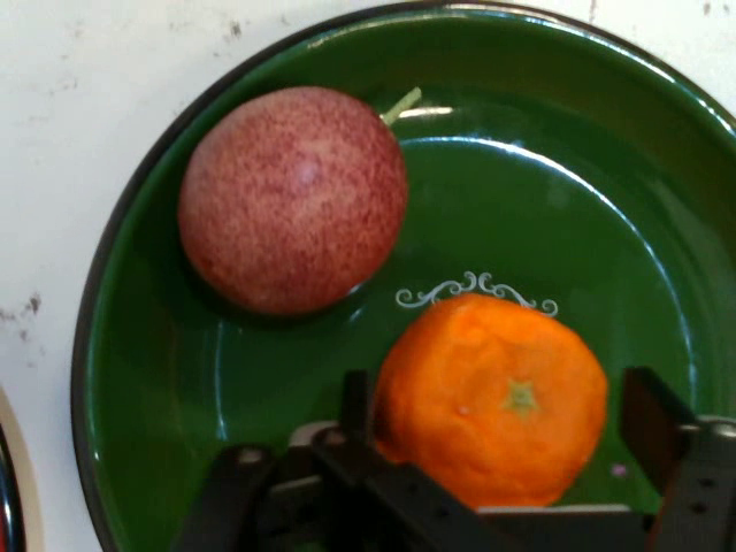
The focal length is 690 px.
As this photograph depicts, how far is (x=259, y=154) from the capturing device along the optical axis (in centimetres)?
17.5

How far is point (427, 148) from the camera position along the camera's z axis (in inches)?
9.41

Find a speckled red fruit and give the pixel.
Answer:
(294, 196)

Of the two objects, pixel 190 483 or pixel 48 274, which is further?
pixel 48 274

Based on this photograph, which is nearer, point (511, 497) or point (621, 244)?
point (511, 497)

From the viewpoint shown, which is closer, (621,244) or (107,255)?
(107,255)

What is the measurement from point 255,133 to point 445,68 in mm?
83

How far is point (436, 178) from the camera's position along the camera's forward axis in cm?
23.7

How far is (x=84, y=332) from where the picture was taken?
0.623ft

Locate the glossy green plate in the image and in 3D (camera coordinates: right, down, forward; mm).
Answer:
(552, 174), at (63, -35, 241)

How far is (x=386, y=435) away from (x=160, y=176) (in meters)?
0.098

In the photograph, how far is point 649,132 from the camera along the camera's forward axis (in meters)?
0.232

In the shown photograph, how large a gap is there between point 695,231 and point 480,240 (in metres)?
0.071

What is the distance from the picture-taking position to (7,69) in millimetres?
235

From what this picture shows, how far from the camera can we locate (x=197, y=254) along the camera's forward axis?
186 mm

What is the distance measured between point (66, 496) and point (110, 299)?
63 mm

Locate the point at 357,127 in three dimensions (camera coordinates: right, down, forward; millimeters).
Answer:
(-3, -39, 185)

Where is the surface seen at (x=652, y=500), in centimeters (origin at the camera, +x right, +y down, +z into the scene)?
(8.9, 7.1, 22.0)

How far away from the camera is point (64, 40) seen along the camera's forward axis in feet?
0.784
